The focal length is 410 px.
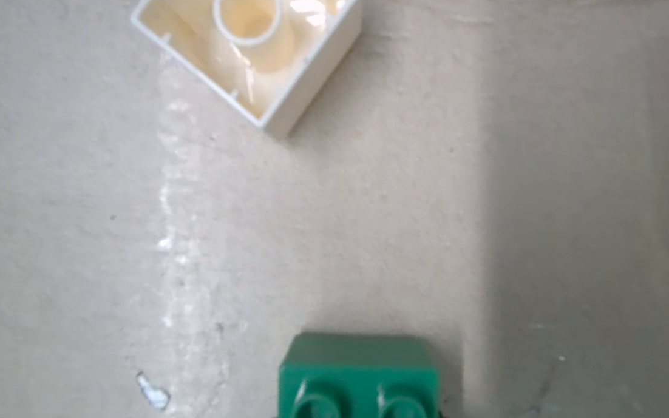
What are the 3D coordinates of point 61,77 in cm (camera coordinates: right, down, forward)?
(-6.6, -2.9, 10.4)

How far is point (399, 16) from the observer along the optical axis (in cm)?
10.0

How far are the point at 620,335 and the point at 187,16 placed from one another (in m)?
0.122

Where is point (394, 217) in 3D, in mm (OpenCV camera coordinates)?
(15, 2, 100)

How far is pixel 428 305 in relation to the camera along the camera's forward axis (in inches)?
3.91

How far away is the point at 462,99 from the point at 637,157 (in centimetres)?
4.6

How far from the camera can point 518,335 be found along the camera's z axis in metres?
0.098

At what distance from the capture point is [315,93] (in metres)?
0.094

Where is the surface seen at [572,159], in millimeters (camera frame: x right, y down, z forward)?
(59, -11, 98)

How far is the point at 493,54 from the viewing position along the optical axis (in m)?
0.099

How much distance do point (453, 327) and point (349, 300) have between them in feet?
0.087

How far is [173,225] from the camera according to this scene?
0.335ft

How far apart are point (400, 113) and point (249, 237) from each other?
4.6 centimetres

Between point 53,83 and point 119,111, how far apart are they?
1.7 cm

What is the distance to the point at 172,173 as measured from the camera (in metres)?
0.102

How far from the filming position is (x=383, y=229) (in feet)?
0.328

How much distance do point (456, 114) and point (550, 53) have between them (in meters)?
0.027

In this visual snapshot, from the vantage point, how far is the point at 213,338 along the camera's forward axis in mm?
102
